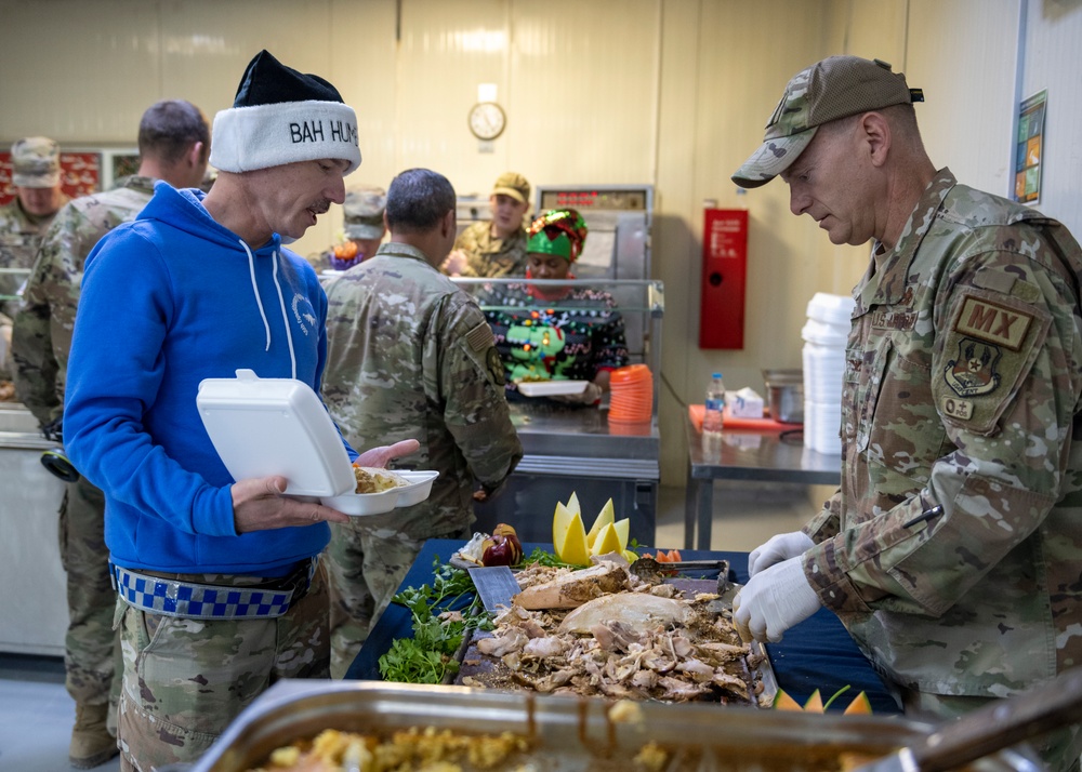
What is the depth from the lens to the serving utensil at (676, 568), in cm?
191.7
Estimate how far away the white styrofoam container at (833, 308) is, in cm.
328.1
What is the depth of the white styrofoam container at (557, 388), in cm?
392.0
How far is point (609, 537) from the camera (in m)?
2.041
